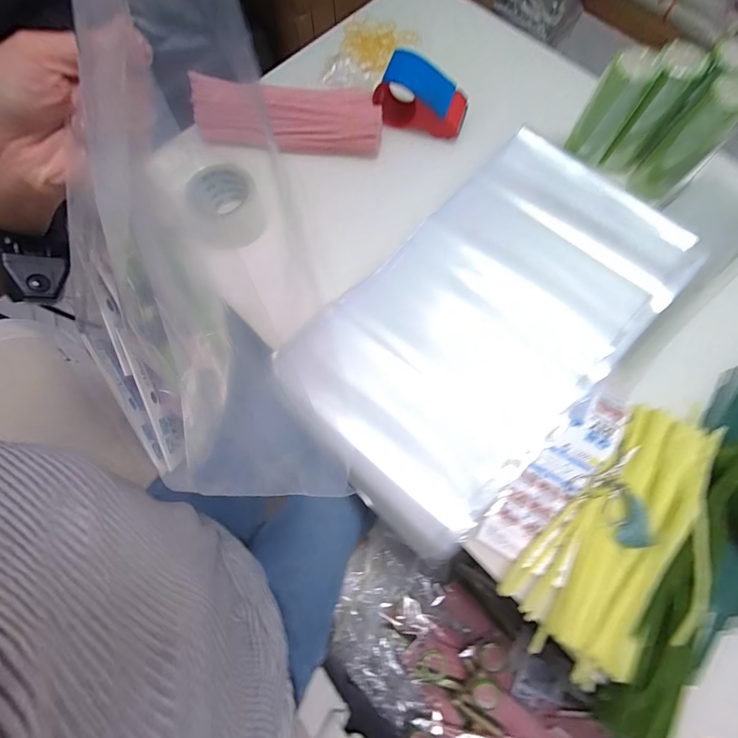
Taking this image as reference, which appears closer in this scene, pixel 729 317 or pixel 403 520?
pixel 403 520

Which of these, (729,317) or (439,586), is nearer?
(729,317)

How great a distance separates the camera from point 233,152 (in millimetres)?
616

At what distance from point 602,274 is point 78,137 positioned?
582 millimetres

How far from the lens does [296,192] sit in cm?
66.3

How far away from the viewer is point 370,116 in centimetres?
56.9

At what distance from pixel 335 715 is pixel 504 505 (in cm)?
45.7

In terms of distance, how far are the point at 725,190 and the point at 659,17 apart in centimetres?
160.0

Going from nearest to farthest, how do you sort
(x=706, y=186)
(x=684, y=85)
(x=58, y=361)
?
(x=684, y=85) → (x=706, y=186) → (x=58, y=361)

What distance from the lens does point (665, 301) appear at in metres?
0.50

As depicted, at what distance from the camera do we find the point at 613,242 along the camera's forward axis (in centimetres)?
53.8

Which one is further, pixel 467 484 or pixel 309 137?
pixel 309 137

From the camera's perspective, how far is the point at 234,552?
44.8cm

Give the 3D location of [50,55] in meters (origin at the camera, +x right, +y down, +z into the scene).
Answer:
(-0.168, -0.166, 0.187)

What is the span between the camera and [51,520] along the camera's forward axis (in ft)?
0.70

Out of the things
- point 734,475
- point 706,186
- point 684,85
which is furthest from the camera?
point 706,186

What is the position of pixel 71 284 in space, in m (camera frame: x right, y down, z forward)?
(-0.204, -0.058, 0.243)

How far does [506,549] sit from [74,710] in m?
0.41

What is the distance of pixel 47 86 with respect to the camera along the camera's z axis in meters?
0.19

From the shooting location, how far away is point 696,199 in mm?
582

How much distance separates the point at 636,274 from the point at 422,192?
0.38m

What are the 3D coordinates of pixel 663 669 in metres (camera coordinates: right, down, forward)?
(0.319, 0.325, 0.384)

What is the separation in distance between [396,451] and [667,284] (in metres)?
0.45
